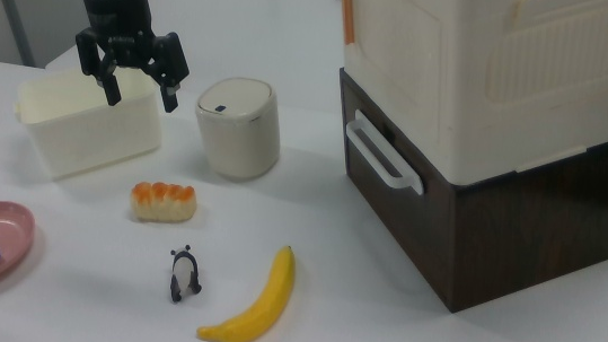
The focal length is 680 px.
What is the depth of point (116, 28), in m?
0.811
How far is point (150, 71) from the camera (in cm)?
84.5
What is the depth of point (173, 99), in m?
0.867
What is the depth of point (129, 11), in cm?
80.6
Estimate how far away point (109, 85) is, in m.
0.908
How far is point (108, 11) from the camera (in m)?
0.800
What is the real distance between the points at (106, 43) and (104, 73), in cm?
4.7
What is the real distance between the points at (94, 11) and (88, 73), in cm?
11.8
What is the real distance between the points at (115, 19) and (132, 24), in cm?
2.1
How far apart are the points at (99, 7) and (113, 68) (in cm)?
12.1
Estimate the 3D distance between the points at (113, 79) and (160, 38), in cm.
12.2
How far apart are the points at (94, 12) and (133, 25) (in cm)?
4.8
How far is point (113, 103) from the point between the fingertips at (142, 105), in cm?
4.4
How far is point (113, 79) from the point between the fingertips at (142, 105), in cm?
5.4
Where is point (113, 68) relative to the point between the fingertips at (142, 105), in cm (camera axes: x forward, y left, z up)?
-0.1, 3.9, 4.9
